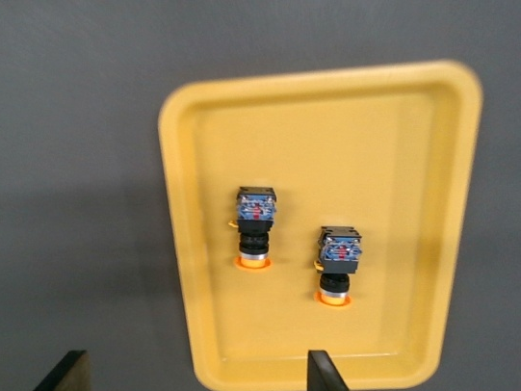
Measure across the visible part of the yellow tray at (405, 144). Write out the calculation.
True size ≈ 26.5 cm
Opposite edges: (175, 246), (462, 221)
Size in the image = √((462 - 175)² + (246 - 221)²) = 288 px
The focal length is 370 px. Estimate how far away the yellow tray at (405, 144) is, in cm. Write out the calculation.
Depth = focal length · true size / size in the image = 370 · 26.5 / 288 = 34.0 cm
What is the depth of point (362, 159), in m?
0.346
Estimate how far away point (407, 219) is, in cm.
36.5
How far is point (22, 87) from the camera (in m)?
0.341
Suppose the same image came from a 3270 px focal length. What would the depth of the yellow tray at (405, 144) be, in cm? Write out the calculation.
Depth = focal length · true size / size in the image = 3270 · 26.5 / 288 = 300.9 cm
